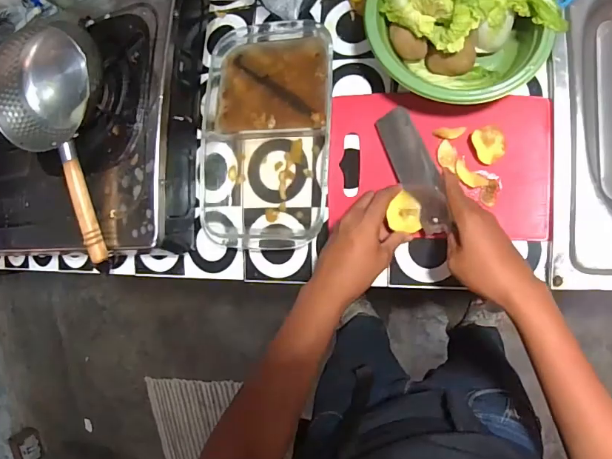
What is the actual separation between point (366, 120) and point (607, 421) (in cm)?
44.1

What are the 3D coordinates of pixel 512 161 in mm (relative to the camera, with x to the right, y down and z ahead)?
(249, -88, 514)

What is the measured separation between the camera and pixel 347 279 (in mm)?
471

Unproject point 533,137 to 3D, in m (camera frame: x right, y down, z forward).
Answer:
(0.276, -0.121, 0.507)

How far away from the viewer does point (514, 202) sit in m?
0.514

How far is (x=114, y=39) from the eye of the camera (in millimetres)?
560

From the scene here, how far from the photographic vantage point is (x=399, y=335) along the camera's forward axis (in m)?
1.341

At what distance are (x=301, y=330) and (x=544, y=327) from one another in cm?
23.6

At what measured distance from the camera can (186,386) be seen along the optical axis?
1605 mm

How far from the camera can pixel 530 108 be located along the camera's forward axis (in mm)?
506

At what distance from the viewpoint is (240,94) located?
0.609m

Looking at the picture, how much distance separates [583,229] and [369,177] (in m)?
0.278

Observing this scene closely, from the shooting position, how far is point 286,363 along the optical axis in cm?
43.4

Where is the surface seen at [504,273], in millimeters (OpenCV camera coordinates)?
(189, 41, 404)

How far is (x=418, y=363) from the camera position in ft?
4.414

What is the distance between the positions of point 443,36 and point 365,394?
471 millimetres
